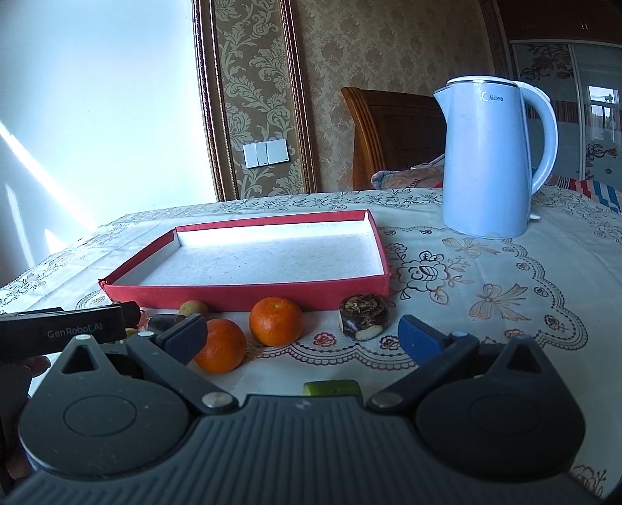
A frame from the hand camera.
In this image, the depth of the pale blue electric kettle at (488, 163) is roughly 329 millimetres.
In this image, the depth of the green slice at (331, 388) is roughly 146 millimetres.
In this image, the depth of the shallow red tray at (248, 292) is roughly 255 millimetres.
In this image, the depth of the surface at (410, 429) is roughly 46 millimetres.
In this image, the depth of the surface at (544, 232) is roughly 331 millimetres.
